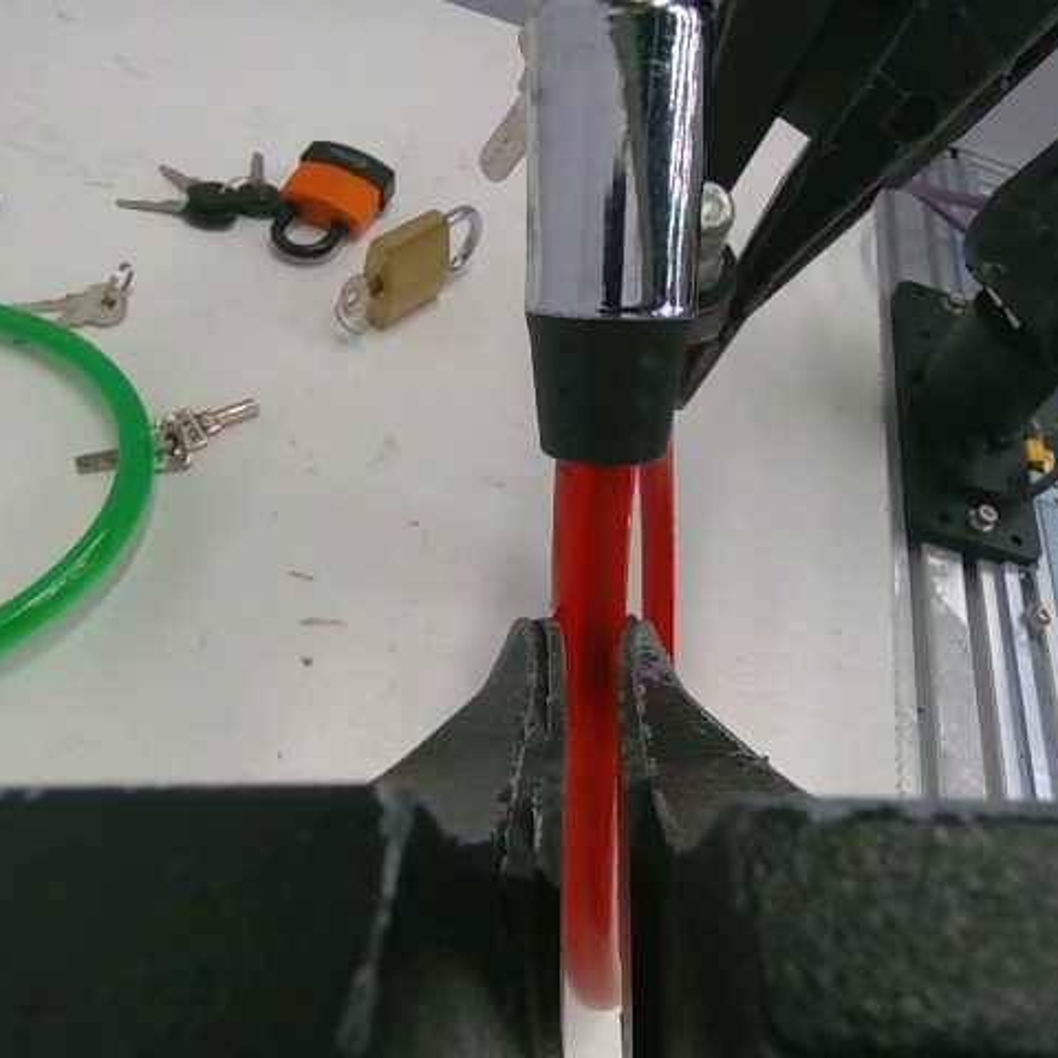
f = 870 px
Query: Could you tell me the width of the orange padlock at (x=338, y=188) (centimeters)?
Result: 4.3 cm
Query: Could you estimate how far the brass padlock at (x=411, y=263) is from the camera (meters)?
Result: 0.390 m
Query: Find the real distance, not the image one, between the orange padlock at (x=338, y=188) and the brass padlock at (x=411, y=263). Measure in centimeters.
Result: 7.5 cm
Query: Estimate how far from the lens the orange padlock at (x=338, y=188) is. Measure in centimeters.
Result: 42.5 cm
